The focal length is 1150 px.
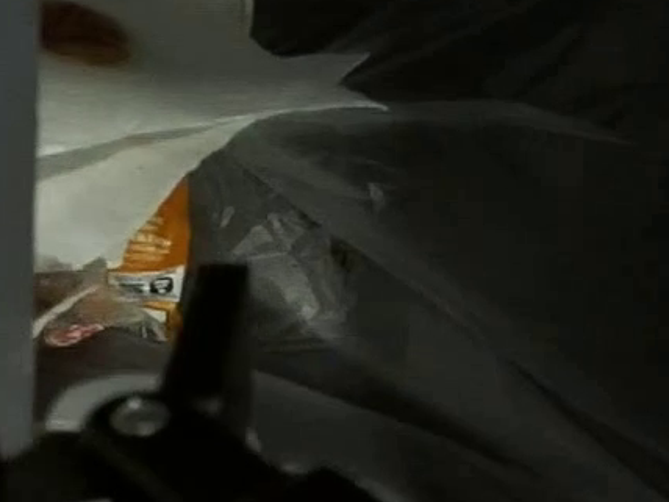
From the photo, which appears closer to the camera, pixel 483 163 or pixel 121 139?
pixel 121 139

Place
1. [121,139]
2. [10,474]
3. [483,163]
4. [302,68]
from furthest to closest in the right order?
1. [483,163]
2. [302,68]
3. [121,139]
4. [10,474]

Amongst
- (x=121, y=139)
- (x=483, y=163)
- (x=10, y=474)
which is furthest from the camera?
(x=483, y=163)

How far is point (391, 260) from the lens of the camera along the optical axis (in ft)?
1.512

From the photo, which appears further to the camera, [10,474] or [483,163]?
[483,163]

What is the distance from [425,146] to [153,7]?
0.380ft

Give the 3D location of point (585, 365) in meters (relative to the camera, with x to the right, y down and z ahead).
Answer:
(0.100, 0.045, 0.461)

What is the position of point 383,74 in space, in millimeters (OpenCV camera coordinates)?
(18, -67, 427)

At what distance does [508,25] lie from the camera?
42.1 centimetres

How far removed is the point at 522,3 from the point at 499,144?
0.053 meters

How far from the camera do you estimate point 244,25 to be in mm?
414

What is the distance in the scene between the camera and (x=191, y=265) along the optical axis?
46.5 cm

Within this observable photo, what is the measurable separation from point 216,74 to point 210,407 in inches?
9.88

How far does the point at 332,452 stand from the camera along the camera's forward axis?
1.476 ft

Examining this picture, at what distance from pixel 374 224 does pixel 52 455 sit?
1.121ft

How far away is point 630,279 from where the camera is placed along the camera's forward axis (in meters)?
0.450

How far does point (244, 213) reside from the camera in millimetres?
471

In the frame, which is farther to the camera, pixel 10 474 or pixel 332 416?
pixel 332 416

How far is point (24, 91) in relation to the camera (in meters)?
0.143

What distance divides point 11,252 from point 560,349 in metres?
0.343

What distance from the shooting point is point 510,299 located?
0.455 meters

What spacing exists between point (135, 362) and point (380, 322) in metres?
0.103

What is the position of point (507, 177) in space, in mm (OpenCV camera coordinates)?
(66, -28, 437)
